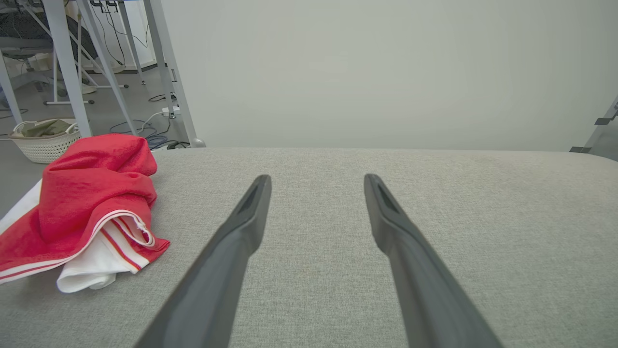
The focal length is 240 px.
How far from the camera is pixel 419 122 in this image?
649 millimetres

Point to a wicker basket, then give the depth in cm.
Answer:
(46, 140), 97.7 cm

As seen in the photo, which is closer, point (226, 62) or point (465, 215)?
point (465, 215)

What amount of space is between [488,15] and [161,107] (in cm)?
189.5

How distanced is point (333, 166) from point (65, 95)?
250.5 centimetres

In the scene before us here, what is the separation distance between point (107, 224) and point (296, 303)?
20.4 cm

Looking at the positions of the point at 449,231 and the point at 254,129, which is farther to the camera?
the point at 254,129

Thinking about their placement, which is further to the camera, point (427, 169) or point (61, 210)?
point (427, 169)

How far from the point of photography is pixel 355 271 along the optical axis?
236 millimetres

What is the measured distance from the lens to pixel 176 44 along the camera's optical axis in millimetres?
588

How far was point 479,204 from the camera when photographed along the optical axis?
0.318 metres

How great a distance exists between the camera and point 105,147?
0.954 feet

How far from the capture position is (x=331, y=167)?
1.291ft

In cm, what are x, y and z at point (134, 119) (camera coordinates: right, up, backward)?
(-114.6, 31.4, -152.4)

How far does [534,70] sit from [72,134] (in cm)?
168.7

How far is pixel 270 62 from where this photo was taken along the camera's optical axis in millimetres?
594

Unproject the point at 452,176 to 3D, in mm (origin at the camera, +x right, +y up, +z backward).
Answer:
(234, -15, -378)

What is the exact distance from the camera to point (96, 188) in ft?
0.808
